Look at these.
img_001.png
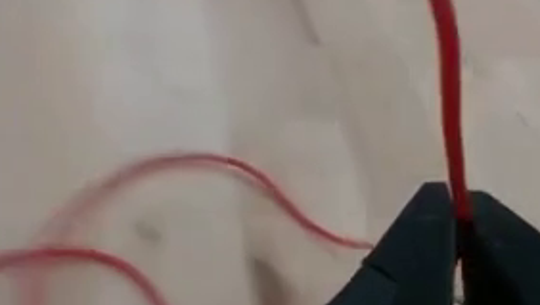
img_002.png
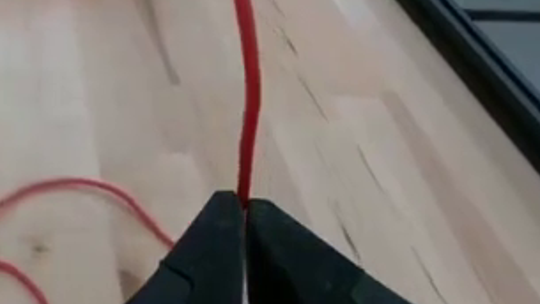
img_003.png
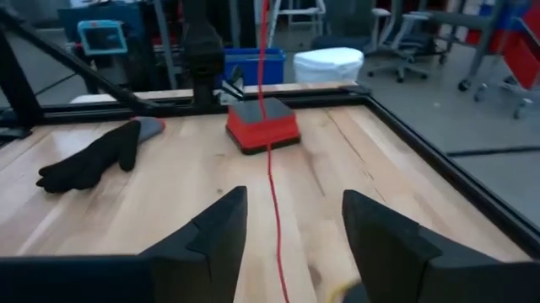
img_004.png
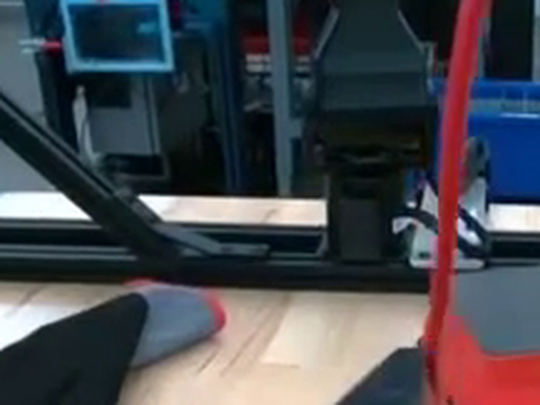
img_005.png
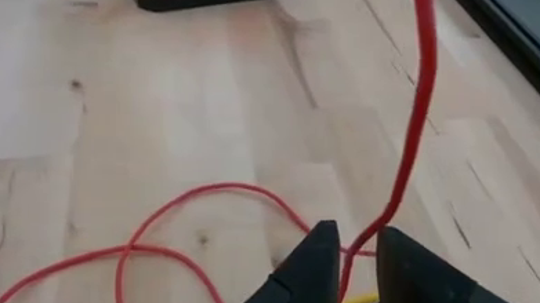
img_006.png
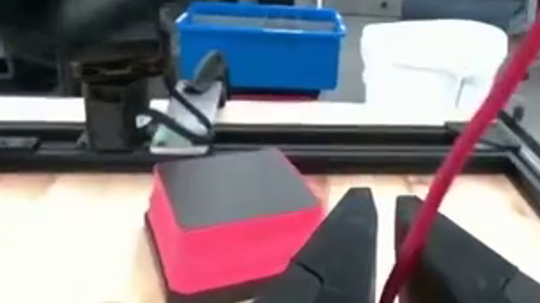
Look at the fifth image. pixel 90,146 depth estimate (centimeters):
24
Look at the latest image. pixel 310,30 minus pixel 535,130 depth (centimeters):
-71
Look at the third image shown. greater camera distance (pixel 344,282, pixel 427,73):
pixel 427,73
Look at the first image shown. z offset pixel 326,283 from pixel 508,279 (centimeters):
13
